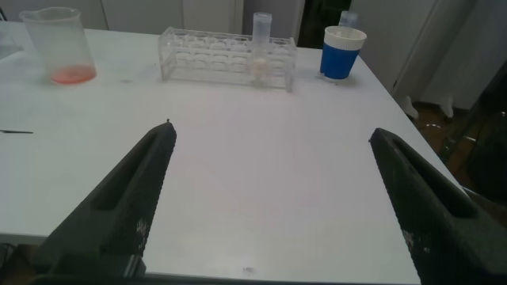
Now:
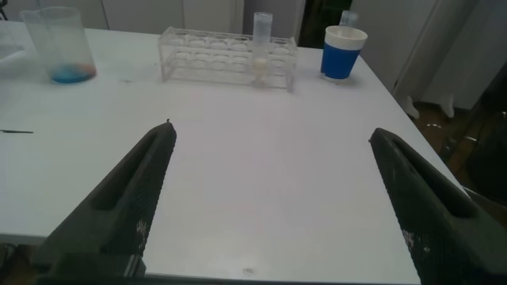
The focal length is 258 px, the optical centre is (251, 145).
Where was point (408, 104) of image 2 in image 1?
[407, 105]
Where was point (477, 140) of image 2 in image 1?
[476, 140]
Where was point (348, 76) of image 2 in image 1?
[347, 76]
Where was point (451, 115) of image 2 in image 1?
[450, 115]
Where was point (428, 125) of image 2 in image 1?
[427, 125]
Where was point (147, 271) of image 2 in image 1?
[148, 271]
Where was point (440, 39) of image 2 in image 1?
[439, 40]
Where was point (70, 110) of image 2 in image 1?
[70, 110]
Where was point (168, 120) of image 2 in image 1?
[168, 120]
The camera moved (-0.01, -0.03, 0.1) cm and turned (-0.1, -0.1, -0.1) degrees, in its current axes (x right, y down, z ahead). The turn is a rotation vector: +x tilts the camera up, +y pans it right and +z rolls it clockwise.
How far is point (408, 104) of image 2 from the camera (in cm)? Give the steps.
In image 1: (407, 105)
Lens distortion: small
Without the rotation = (407, 105) rotated by (0.1, 0.1, 0.1) degrees = (408, 105)
Disparity in y = 105 - 104 = 1 px, too small to triangulate
Depth: about 171.0 cm
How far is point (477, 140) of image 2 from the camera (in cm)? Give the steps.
In image 1: (476, 140)
Lens distortion: small
Without the rotation = (476, 140) rotated by (0.1, 0.1, 0.1) degrees = (477, 140)
Disparity in x = 477 - 477 = 0 px, too small to triangulate
Depth: about 136.2 cm
